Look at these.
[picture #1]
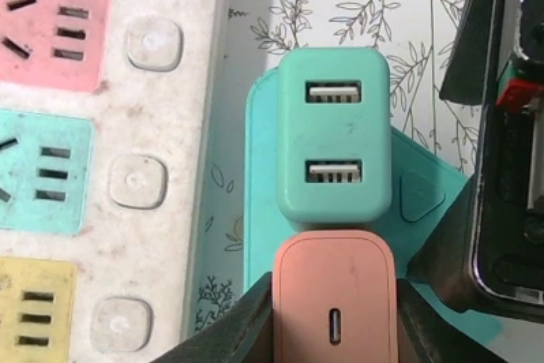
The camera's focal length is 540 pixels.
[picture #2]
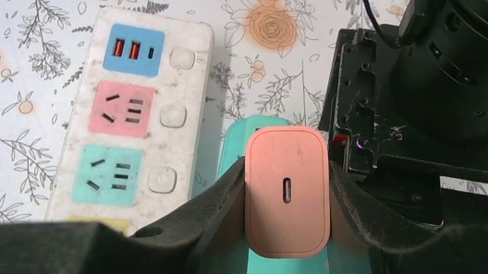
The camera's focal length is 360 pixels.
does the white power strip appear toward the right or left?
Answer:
Left
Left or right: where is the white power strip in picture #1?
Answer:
Left
